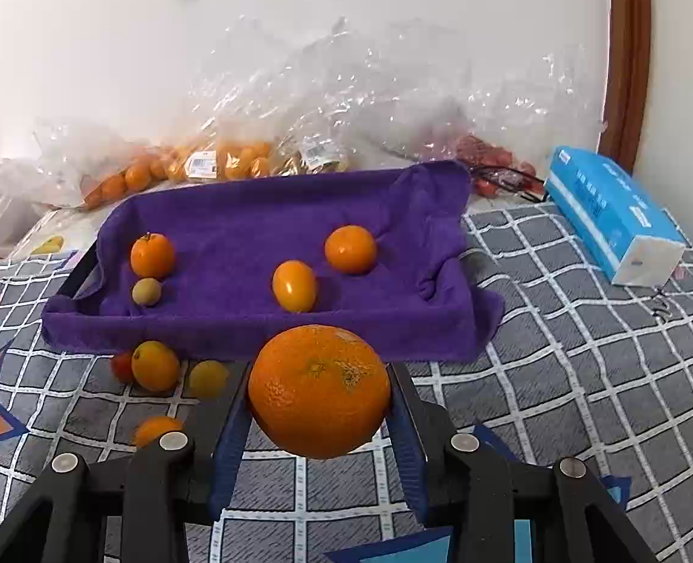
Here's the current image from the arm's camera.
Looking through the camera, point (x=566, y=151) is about 323 millimeters away.
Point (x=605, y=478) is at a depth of 144 millimeters.
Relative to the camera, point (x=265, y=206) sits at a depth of 384 millimeters.
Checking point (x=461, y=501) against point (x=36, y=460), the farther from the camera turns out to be point (x=36, y=460).
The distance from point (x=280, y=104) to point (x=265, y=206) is 160 millimeters.
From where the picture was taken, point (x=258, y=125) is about 450 millimeters away.
